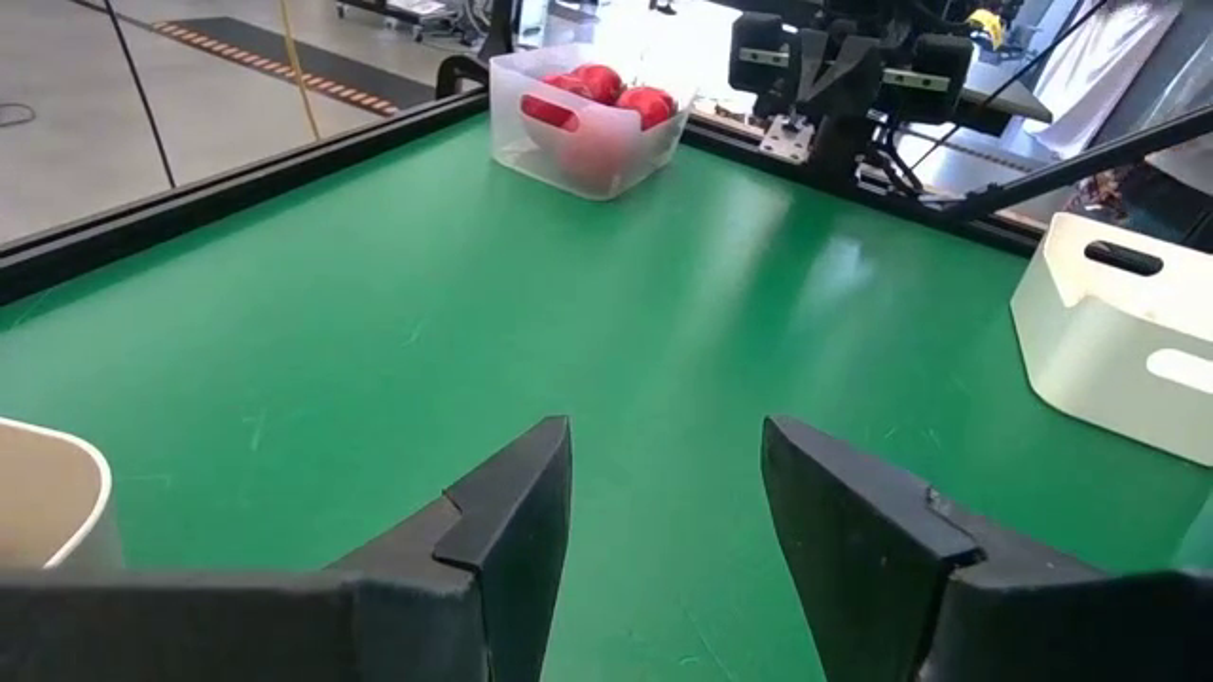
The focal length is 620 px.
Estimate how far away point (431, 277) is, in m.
0.388
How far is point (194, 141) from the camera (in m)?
2.123
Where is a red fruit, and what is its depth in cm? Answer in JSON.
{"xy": [596, 74], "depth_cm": 59.5}
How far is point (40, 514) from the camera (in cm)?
14.9
